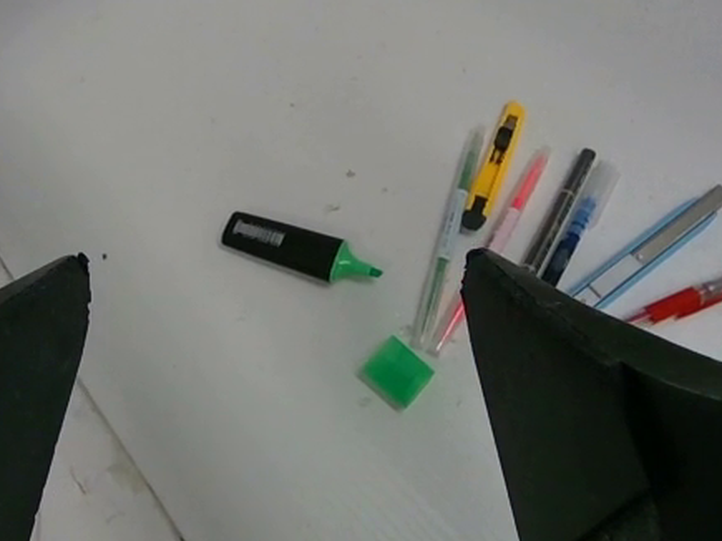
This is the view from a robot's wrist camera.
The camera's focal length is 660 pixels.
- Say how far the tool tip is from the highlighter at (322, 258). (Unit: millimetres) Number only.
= 238
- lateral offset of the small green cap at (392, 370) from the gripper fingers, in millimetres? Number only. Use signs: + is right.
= +56
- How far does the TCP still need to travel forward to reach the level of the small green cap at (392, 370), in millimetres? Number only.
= 67
